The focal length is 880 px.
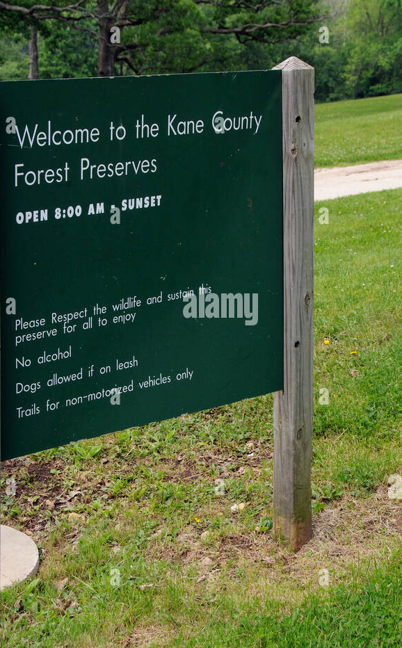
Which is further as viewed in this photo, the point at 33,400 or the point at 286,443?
the point at 286,443

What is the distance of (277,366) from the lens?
393 cm

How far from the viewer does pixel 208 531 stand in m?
4.21

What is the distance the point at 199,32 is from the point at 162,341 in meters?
25.2

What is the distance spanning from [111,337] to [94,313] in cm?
12

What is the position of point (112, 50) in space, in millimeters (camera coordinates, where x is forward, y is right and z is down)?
(31436, -3134, -9684)

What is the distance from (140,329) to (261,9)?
29.7 meters

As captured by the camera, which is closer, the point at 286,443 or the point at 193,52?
the point at 286,443

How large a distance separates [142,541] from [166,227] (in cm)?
159

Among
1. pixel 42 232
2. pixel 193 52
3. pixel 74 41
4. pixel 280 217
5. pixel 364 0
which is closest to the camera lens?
pixel 42 232

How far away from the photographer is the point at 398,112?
30.7m

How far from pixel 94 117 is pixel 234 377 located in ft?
4.13

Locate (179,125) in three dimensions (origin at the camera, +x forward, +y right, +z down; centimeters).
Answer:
(344, -8, -77)

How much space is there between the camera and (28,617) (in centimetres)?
360

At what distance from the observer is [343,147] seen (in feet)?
70.0

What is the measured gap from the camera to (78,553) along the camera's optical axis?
4.11 m

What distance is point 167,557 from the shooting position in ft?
13.2

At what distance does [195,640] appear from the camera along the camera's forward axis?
3.28 meters

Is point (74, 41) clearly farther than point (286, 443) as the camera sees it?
Yes

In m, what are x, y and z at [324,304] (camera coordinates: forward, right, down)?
(7.00, 0.98, -0.15)

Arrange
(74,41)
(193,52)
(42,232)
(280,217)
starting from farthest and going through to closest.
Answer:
(74,41)
(193,52)
(280,217)
(42,232)

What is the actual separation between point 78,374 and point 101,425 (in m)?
0.22

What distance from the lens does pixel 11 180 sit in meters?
2.98
